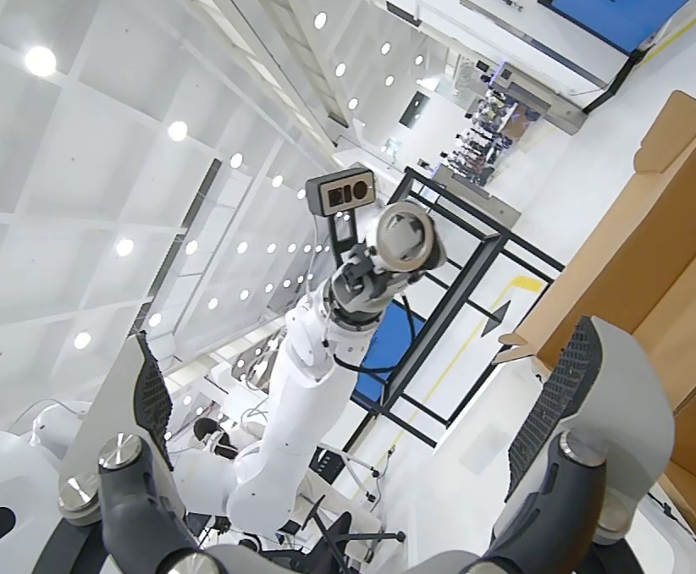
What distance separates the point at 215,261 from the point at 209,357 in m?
1.307

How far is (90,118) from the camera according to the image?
3173mm

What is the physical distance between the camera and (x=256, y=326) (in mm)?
5976

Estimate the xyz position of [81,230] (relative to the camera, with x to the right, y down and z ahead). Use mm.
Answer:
(-2293, -503, 3625)

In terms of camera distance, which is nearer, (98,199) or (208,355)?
(98,199)

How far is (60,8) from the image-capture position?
2.622 m

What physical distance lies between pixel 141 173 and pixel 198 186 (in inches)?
27.94

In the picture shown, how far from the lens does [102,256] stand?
3919 millimetres

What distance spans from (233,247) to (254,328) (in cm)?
125.3

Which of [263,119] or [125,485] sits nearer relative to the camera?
[125,485]

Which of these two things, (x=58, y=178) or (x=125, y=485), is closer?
(x=125, y=485)

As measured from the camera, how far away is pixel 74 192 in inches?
133.52

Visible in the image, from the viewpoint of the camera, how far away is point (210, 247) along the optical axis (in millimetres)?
5015

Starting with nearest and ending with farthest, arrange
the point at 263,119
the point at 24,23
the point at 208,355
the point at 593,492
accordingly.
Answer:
the point at 593,492 → the point at 24,23 → the point at 263,119 → the point at 208,355

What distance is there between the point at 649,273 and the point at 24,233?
13.135ft

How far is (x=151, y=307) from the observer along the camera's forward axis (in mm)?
4790

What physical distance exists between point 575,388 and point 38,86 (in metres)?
3.692

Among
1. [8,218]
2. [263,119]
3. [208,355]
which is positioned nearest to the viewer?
[8,218]

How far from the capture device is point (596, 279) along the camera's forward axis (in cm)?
42.2

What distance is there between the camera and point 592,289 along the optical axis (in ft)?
1.390

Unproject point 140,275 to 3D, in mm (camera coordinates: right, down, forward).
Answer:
(-2184, -147, 4434)

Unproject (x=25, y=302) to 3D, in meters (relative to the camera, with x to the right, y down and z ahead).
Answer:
(-2.736, 0.120, 3.537)
